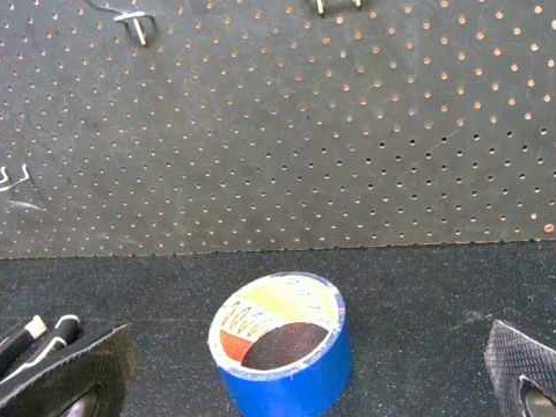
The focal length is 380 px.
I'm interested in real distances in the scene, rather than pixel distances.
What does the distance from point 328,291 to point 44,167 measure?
0.343 m

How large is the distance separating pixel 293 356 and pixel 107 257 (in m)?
0.281

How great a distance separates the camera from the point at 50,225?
1.507 feet

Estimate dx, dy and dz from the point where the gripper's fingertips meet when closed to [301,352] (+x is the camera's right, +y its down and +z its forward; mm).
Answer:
(9, 73, 173)

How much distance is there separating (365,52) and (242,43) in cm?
9.9

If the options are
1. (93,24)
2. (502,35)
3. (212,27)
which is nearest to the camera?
(502,35)

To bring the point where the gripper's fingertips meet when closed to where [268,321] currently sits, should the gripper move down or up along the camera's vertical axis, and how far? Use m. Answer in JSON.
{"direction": "down", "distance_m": 0.052}

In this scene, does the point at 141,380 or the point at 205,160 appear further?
the point at 205,160

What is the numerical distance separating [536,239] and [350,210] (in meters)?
0.172

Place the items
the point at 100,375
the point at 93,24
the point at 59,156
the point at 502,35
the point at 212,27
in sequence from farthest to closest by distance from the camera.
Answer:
the point at 59,156 > the point at 93,24 > the point at 212,27 > the point at 502,35 > the point at 100,375

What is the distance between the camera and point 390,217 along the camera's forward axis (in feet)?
1.146

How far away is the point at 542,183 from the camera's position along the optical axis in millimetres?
302

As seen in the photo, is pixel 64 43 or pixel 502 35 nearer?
pixel 502 35

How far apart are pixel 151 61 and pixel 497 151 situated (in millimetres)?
304

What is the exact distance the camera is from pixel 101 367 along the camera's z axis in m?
0.086

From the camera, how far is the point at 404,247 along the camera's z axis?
0.358 meters

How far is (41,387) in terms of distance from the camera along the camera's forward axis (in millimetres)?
70

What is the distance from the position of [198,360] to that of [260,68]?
237mm

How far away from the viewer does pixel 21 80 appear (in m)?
0.381

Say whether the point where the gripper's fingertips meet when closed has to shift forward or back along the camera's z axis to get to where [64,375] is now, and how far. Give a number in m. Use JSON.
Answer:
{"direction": "back", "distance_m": 0.024}

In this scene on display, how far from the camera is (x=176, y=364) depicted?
0.294 meters

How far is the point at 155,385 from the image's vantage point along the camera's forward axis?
0.923 ft

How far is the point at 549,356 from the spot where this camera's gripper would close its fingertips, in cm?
5.4

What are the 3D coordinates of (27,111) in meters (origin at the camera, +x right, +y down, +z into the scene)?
(-0.246, -0.096, 0.396)

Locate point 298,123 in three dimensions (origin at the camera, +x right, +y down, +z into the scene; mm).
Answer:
(18, -74, 330)

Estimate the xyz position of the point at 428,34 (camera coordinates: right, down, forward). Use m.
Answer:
(0.112, -0.130, 0.273)

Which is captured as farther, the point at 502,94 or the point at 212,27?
the point at 212,27
